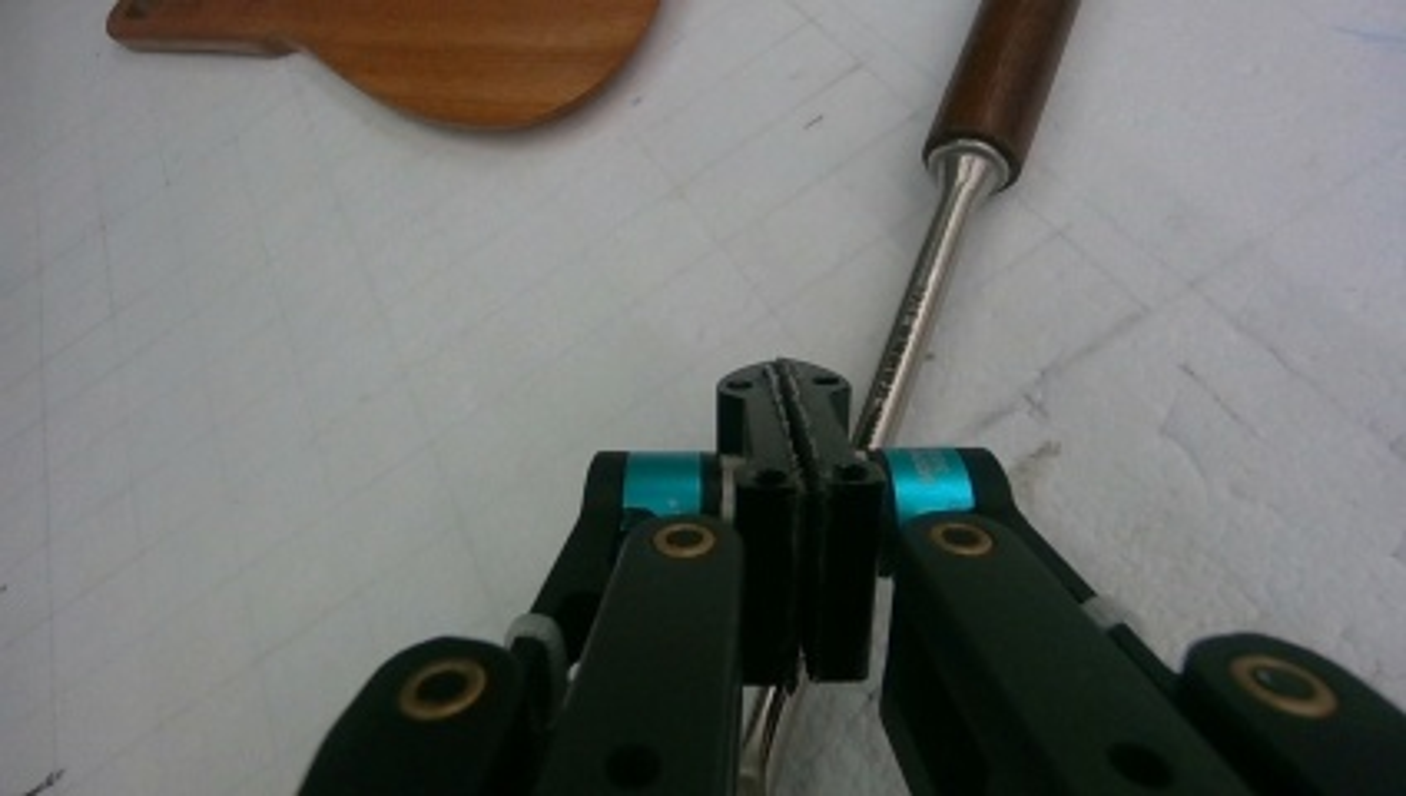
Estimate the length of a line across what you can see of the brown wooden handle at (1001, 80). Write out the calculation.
True size ≈ 1.6 cm
Edges: (959, 66), (1047, 97)
Size in the image = √((1047 - 959)² + (97 - 66)²) = 93 px
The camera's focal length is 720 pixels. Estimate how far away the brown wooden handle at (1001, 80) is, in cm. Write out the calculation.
Depth = focal length · true size / size in the image = 720 · 1.6 / 93 = 12.4 cm
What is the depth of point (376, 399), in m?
0.154
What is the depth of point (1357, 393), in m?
0.100
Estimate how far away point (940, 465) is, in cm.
7.6
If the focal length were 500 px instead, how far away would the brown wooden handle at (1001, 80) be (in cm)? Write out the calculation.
Depth = focal length · true size / size in the image = 500 · 1.6 / 93 = 8.6 cm
